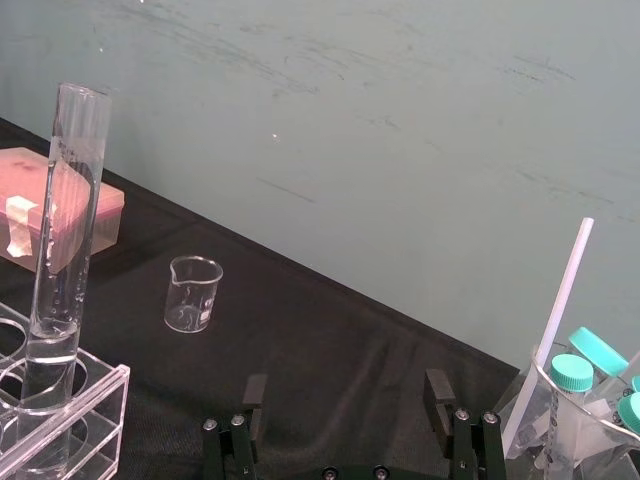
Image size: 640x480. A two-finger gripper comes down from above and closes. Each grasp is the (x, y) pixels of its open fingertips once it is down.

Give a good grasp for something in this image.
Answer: [[150, 293], [228, 305]]

